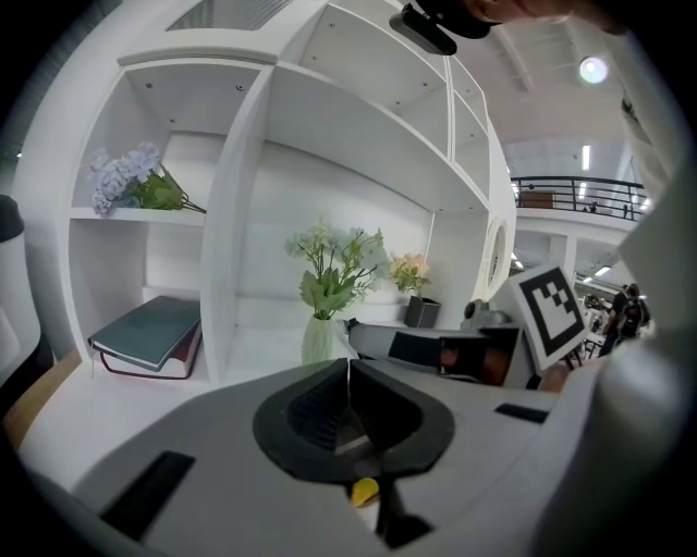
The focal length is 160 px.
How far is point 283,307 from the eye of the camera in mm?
444

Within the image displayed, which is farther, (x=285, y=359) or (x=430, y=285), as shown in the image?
(x=430, y=285)

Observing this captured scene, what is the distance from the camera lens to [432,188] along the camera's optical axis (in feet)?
1.48

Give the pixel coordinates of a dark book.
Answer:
(147, 331)

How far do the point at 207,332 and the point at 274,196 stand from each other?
36.0 centimetres

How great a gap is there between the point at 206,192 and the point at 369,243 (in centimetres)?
40.8

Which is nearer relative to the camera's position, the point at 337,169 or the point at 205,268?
the point at 205,268

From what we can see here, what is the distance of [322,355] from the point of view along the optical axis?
266 millimetres

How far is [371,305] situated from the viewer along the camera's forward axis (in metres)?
0.59

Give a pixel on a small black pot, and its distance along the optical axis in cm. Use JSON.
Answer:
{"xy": [419, 310], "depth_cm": 57.4}

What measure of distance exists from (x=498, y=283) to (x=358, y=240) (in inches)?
70.46

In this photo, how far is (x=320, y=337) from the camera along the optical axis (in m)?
0.26

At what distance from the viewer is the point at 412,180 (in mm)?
438

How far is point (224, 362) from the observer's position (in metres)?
0.24

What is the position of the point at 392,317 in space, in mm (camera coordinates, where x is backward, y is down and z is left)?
(-648, 160, -177)

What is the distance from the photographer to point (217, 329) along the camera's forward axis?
0.668 feet

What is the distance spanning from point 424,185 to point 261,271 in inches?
21.45

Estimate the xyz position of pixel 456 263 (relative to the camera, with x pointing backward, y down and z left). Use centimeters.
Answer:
(-56.1, -5.5, -41.1)

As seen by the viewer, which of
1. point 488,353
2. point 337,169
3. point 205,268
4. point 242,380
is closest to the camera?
point 488,353
